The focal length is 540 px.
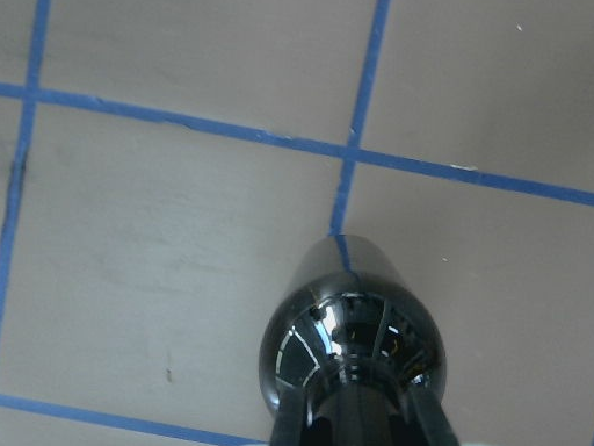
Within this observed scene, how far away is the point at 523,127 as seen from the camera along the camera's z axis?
0.396 m

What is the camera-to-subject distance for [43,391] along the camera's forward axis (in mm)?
422

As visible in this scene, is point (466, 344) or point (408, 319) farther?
point (466, 344)

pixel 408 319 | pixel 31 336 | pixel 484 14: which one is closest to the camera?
pixel 408 319

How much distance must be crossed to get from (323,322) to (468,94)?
0.863 ft

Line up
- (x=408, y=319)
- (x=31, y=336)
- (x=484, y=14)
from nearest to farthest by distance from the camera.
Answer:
(x=408, y=319)
(x=484, y=14)
(x=31, y=336)

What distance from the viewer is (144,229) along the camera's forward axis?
40.9cm

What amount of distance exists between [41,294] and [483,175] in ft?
1.140

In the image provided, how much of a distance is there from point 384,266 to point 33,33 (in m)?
0.315

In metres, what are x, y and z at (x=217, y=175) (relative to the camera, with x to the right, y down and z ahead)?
(-0.059, -0.035, 0.405)

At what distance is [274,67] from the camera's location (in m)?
0.397

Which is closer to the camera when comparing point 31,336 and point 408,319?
point 408,319

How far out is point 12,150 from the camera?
407 mm

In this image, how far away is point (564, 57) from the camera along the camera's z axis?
15.39 inches

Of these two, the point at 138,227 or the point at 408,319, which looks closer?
the point at 408,319

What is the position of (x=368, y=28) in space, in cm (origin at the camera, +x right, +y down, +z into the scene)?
(5.2, -14.3, 39.3)

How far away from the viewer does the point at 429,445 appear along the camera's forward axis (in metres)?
0.125

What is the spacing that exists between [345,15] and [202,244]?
200mm

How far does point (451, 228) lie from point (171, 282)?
0.218m

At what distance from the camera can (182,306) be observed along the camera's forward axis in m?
0.414

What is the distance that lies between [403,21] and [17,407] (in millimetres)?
416

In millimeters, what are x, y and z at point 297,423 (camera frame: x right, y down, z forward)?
(0, 51, 136)

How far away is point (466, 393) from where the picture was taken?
415 millimetres
